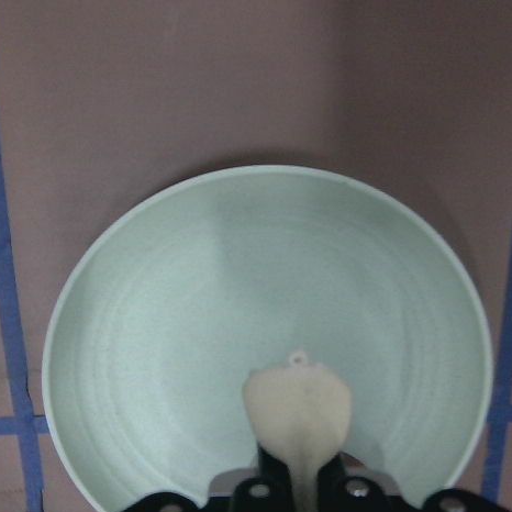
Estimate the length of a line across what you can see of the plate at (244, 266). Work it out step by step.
Physical size ≈ 19.1 cm
Edge pixels: (45, 346), (487, 329)
Size in pixels = √((487 - 45)² + (346 - 329)²) = 442 px
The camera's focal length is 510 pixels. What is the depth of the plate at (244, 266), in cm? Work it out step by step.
Depth = focal length · physical size / size in pixels = 510 · 19.1 / 442 = 22.0 cm
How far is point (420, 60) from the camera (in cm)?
21.9
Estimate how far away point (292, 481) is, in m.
0.129
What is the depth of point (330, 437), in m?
0.139
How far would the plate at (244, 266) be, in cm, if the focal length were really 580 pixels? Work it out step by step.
Depth = focal length · physical size / size in pixels = 580 · 19.1 / 442 = 25.1 cm
